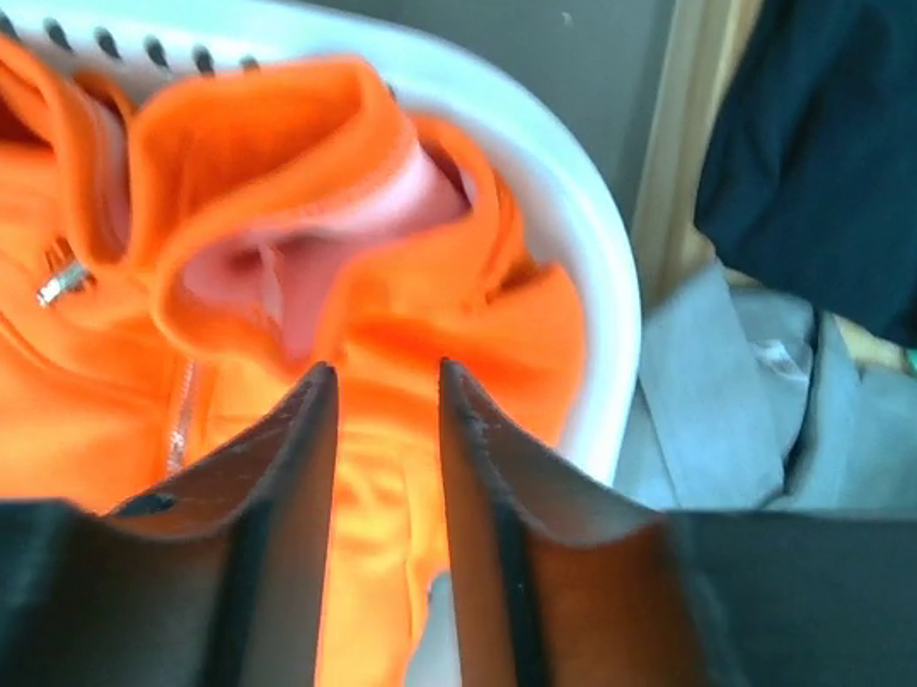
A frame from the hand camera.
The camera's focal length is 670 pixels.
Prompt: Could you tell me how far to the left or right the navy garment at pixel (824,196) is from the fingers? Use cm. Number only. Positive means right.
Response: 20.5

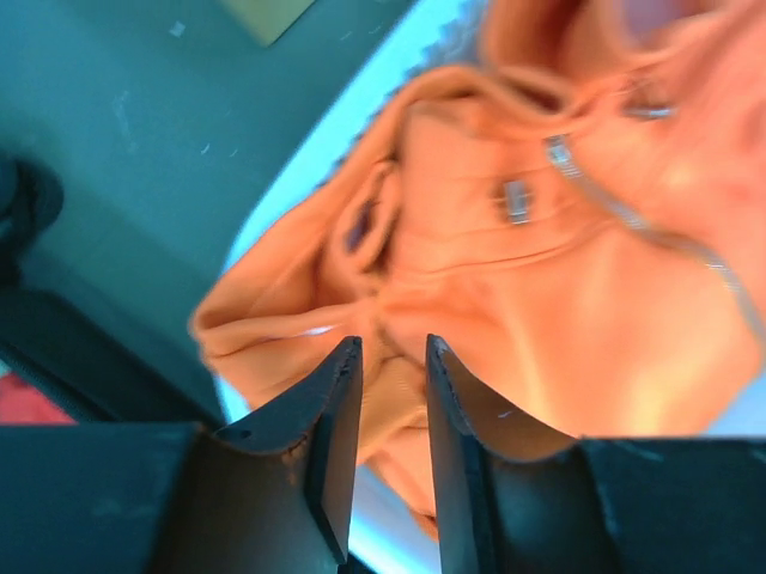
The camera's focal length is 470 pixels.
Prompt: Could you tell me how far to the left or right the silver metal zipper at pixel (559,156) is from the fingers? Use cm. Number only. Count right as positive.
Response: 8.7

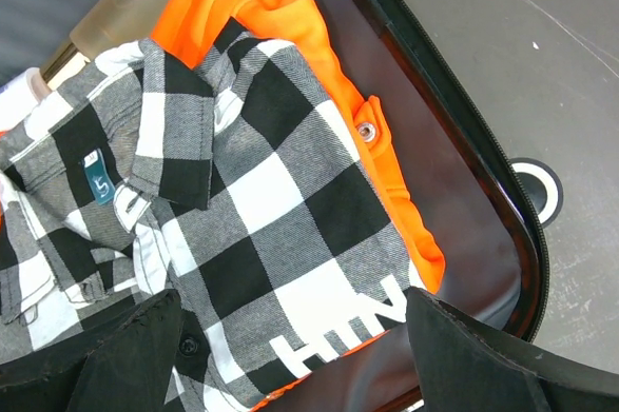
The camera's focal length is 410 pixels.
Prompt: Could you tell me how far to the left or right the shirt at pixel (212,182) is from the fingers? Use cm. Number only. Count right as positive.
Response: -4.8

